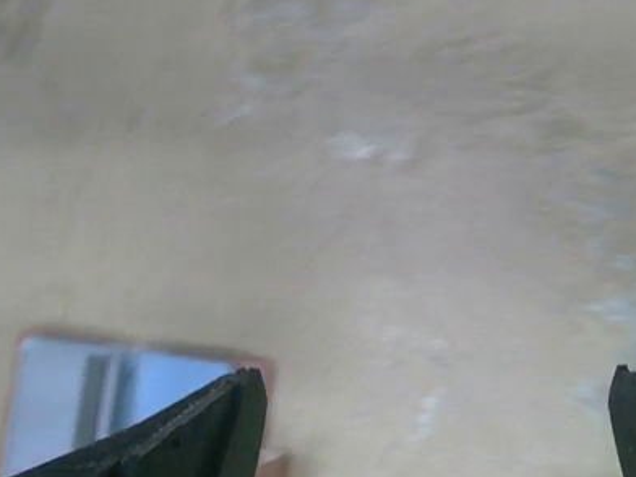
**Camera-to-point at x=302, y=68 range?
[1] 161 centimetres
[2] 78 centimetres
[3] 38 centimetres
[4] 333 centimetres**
3

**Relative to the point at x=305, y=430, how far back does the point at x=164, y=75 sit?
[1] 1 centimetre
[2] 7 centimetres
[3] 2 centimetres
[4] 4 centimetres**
2

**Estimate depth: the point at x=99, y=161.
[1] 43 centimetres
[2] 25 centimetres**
1

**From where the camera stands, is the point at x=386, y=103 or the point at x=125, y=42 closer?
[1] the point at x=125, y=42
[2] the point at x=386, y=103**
2

